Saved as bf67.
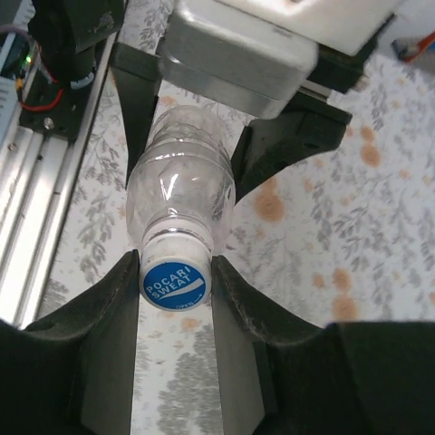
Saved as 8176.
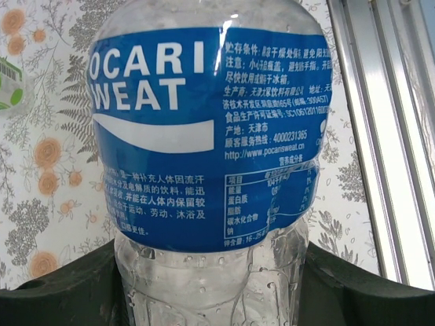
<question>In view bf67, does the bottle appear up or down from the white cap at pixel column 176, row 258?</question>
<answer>up</answer>
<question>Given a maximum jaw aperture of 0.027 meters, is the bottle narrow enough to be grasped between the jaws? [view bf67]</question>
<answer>no</answer>
